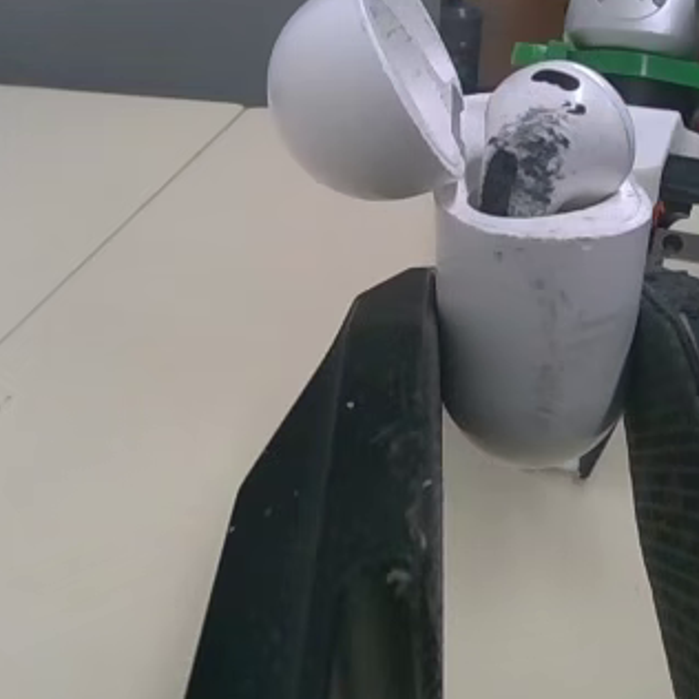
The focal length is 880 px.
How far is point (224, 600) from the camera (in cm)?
5.8
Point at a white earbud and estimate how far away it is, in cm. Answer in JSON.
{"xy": [558, 153], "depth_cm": 7.8}
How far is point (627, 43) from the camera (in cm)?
26.9
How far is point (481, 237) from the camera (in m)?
0.075
